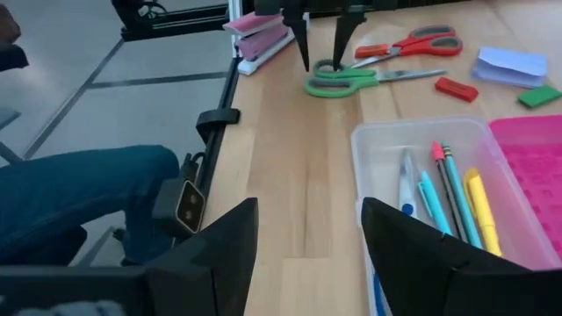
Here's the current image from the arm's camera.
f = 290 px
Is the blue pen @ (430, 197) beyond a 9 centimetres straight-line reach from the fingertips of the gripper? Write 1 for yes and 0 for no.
1

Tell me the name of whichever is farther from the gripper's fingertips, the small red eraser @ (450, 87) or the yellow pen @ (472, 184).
the small red eraser

